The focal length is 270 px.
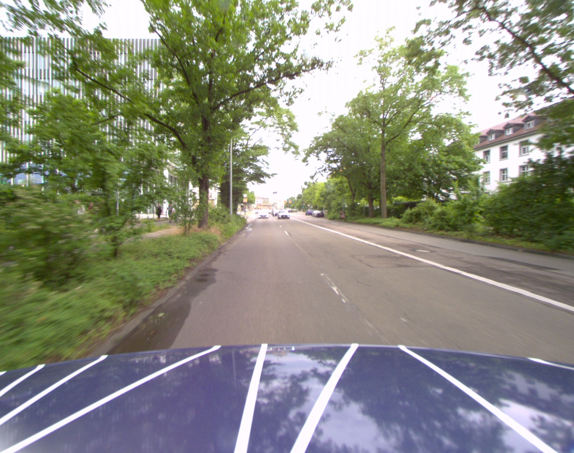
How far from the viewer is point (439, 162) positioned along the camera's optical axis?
28.8m

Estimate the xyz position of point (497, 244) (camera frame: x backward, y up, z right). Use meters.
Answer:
(-12.93, -0.77, 9.34)

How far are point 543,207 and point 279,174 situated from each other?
1731 cm

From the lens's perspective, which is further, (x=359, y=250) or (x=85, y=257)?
(x=359, y=250)

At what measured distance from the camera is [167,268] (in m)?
6.09

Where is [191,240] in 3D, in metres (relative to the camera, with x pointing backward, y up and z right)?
(-9.68, -0.52, -3.57)

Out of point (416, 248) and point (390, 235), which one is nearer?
point (416, 248)

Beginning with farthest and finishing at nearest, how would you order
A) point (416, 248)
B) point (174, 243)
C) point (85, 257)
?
point (416, 248), point (174, 243), point (85, 257)

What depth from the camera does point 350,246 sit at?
36.6ft

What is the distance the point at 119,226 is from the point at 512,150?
49857 mm

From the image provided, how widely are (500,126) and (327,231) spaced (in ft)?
155

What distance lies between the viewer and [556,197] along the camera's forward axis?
37.9ft

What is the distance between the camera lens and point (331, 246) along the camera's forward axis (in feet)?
36.6

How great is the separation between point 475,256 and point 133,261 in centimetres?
1028

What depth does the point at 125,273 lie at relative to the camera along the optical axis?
4837 mm

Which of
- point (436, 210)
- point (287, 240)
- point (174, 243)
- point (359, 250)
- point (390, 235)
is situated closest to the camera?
point (174, 243)

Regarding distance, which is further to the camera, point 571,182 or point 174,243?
point 571,182

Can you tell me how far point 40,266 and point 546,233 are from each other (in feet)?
53.5

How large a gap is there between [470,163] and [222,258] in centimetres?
3131

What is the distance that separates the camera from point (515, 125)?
131 feet

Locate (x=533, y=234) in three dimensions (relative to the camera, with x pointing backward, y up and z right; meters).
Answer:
(-12.09, -0.29, 10.15)

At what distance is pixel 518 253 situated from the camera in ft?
36.4

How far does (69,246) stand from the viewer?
408 centimetres
